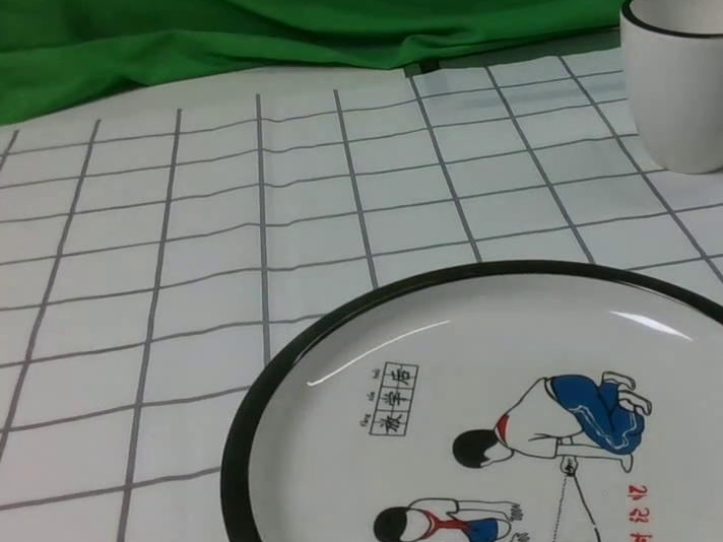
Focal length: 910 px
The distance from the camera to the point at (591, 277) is 34.6 centimetres.
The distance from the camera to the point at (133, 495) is 31.1 centimetres.
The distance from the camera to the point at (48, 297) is 41.7 centimetres.
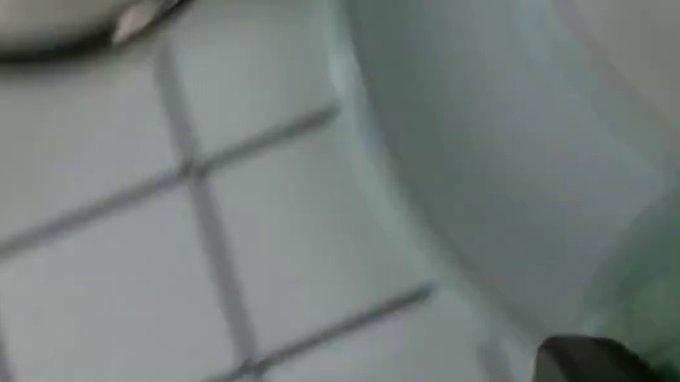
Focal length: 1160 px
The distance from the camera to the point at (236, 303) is 22.9 centimetres.
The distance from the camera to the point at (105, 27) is 14.8 centimetres.
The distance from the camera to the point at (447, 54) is 22.4 centimetres.
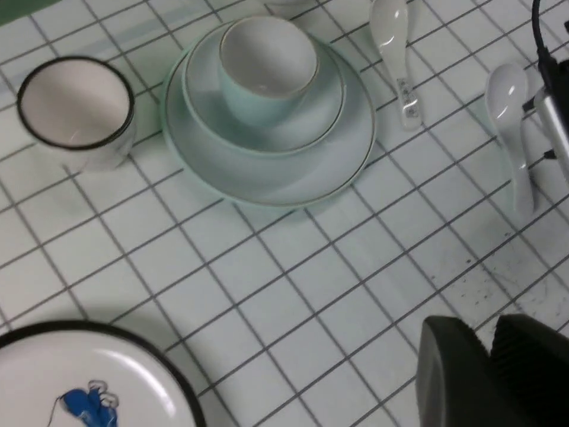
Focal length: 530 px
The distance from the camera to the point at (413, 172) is 47.6 centimetres.
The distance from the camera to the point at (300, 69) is 39.8 centimetres.
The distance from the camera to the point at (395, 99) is 50.1 centimetres.
